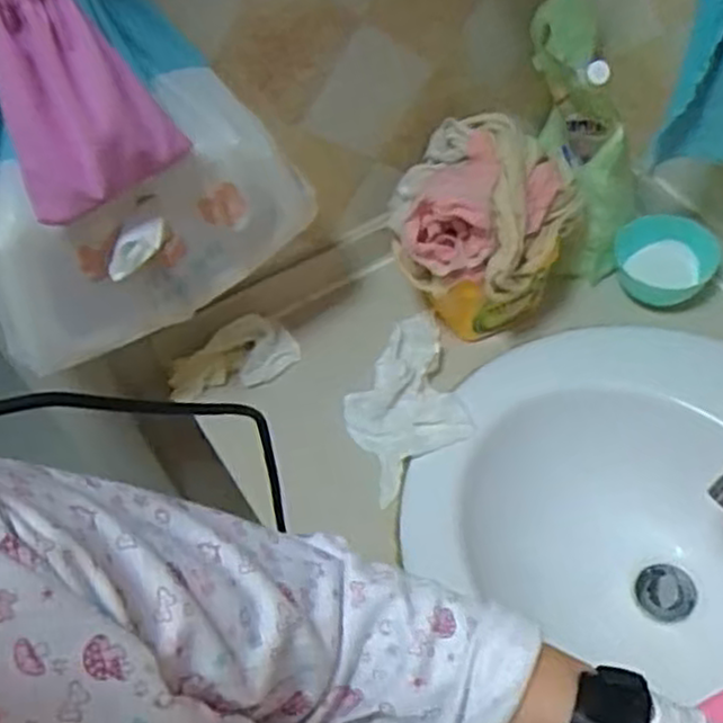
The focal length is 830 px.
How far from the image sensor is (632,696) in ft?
1.265

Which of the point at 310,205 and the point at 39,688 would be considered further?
the point at 310,205

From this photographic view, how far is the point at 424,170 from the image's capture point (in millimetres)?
760

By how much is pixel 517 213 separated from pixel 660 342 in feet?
0.706

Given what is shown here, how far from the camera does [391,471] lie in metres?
0.754

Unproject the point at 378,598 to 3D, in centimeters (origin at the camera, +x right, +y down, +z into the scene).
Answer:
(0.9, 11.5, 40.0)

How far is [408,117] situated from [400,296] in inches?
8.00

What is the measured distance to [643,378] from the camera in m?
0.783

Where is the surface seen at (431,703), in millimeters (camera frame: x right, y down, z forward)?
(33, 162, 386)

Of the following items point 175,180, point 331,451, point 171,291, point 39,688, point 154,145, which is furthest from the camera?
point 331,451

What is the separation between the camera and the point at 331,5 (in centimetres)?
68.2

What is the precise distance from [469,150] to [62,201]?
0.363 metres

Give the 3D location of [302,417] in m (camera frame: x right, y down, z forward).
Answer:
(-0.056, 0.053, 0.794)

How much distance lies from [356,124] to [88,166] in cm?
32.5

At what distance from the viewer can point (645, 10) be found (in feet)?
2.611

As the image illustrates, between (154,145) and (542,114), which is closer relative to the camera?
(154,145)

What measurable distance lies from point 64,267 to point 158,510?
1.000ft

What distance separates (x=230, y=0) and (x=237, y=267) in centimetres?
19.7

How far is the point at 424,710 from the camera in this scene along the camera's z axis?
38.7 cm

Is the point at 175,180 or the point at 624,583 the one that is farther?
the point at 624,583

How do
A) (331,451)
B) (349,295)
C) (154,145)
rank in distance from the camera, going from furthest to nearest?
(349,295), (331,451), (154,145)

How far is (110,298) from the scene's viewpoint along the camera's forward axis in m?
0.633

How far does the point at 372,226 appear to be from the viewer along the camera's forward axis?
883 millimetres
